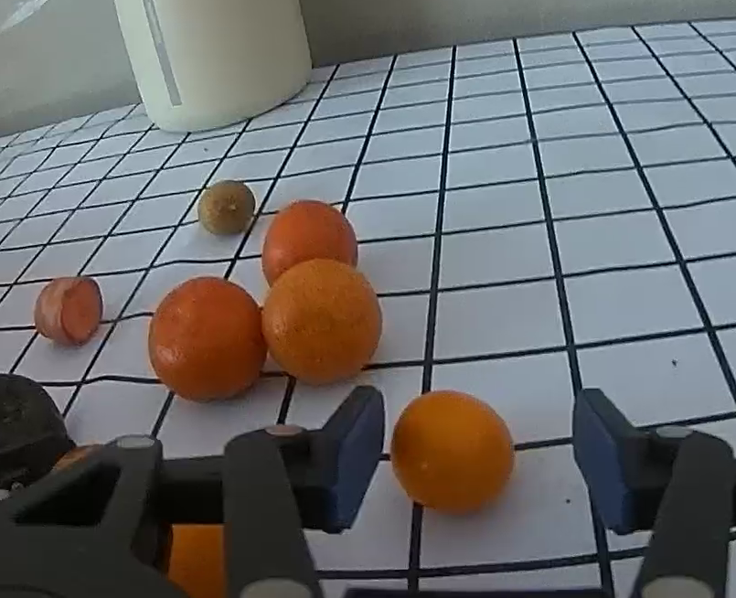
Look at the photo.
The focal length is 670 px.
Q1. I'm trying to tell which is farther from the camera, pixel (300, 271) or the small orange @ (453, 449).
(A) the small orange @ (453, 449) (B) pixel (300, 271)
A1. (B) pixel (300, 271)

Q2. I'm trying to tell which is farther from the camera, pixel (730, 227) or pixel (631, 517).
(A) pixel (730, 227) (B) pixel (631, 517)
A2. (A) pixel (730, 227)

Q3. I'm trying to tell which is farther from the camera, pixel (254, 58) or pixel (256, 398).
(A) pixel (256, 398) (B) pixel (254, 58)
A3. (B) pixel (254, 58)

